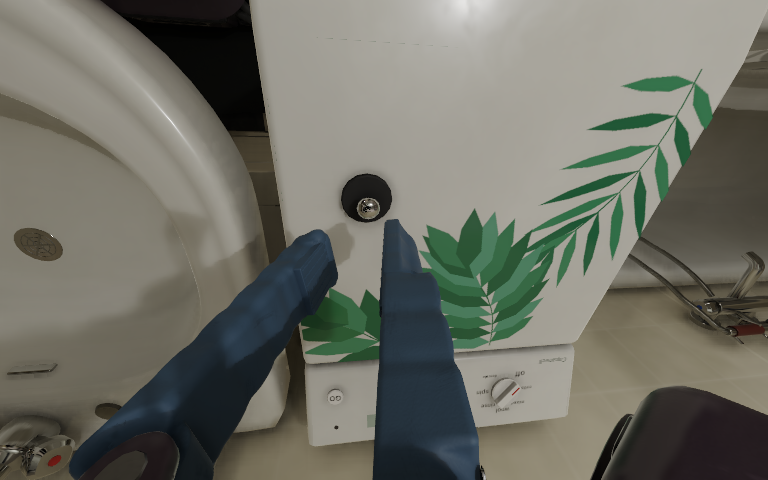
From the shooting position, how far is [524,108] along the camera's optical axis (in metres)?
0.233

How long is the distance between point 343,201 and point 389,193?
0.136 feet

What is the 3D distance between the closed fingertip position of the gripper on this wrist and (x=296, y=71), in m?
0.139

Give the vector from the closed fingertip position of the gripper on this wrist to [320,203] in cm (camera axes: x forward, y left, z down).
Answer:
(6.0, 5.9, -3.6)

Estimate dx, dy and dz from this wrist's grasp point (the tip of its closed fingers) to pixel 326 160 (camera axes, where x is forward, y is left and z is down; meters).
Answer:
(0.041, 0.050, -0.069)

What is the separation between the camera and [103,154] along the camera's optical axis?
0.359 m

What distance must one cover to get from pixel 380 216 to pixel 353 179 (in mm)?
43

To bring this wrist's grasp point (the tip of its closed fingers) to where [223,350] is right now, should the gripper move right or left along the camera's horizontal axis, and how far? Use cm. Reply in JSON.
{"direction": "left", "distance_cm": 5.9}

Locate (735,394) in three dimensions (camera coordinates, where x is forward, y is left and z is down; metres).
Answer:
(0.562, -0.702, 0.309)

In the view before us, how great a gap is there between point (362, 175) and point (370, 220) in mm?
43

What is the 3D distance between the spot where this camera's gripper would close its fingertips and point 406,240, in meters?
0.027

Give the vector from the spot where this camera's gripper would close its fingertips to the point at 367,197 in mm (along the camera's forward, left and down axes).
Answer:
(39, 16, -38)

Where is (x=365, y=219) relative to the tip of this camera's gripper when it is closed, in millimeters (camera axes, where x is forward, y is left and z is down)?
(67, 19, -22)

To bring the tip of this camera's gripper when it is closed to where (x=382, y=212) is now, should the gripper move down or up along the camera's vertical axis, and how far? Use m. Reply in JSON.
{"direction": "up", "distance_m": 0.028}

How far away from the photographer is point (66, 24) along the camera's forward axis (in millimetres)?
193

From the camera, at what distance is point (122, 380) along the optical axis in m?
0.383

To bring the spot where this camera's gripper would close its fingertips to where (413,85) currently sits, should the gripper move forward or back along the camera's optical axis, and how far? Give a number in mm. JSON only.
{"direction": "forward", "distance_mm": 20}

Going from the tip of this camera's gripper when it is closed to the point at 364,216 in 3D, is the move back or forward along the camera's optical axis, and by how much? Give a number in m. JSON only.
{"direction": "forward", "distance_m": 0.042}

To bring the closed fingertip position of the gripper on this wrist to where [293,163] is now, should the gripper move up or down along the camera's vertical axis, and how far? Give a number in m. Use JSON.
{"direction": "up", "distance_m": 0.066}

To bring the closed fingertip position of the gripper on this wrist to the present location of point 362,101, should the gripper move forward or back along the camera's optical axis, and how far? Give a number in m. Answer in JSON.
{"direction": "forward", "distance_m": 0.022}
